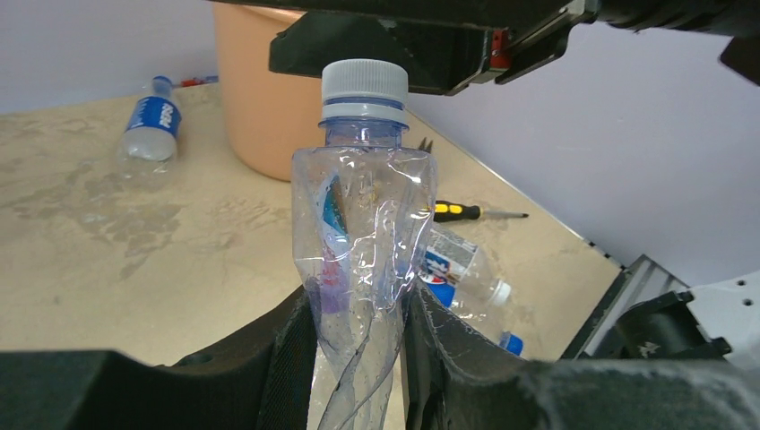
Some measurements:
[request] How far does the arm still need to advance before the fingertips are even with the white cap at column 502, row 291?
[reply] Estimated 156 mm.
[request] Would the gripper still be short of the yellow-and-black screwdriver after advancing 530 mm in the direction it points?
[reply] no
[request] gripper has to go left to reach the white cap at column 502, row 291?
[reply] no
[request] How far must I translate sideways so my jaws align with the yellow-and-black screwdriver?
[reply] About 102 mm right.
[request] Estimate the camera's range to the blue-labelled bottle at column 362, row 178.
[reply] Somewhere near 114 mm.
